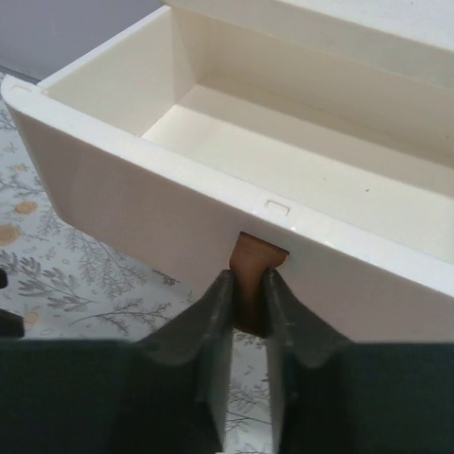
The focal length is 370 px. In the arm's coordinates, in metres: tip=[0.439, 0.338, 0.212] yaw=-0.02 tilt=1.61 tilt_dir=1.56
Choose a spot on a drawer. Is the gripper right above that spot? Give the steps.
Drawer: pixel (200, 130)
Spot straight below the gripper: (249, 278)
Offset right in the image ≈ -0.033 m
Offset up in the image ≈ 0.138 m
Image right, in the arm's axes = (cos(yaw), sin(yaw)) = (cos(-0.02), sin(-0.02)) = (1.000, -0.020)
Image up, in the arm's axes = (-sin(yaw), cos(yaw)) = (0.020, 1.000)
Move = offset right * image right + offset up * image up = -0.033 * (1.000, -0.020) + 0.138 * (0.020, 1.000) = (-0.030, 0.139) m
Target = tip + move = (0.439, 0.338) + (-0.030, 0.139) = (0.409, 0.477) m
Length of the move = sqrt((-0.030)^2 + 0.139^2) = 0.142 m
Lined up (within 0.02 m)? 0.142 >= 0.02, so no
